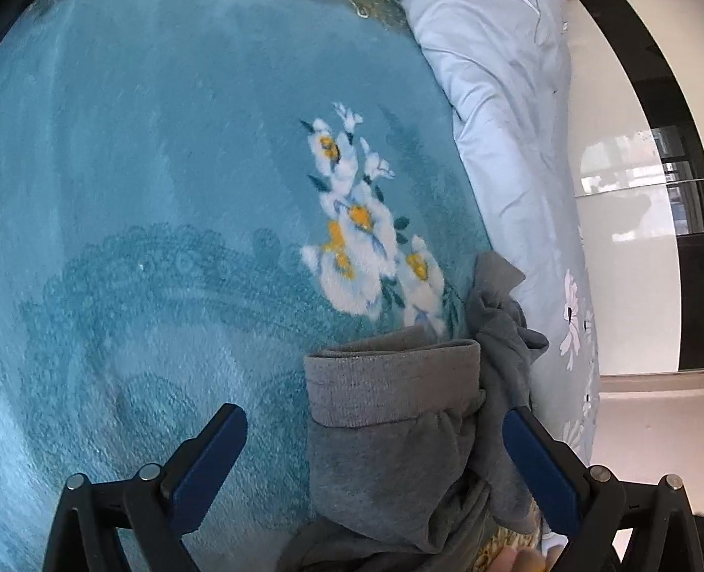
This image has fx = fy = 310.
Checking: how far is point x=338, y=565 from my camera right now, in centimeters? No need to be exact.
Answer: Depth: 14cm.
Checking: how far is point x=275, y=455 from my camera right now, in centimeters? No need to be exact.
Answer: Depth: 15cm.
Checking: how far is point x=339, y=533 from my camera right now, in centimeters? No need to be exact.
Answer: Depth: 15cm.
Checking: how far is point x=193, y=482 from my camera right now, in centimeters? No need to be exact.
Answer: Depth: 7cm.
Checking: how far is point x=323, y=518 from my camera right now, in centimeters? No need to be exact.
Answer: Depth: 16cm.
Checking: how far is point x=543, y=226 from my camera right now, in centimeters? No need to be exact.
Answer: Depth: 40cm.
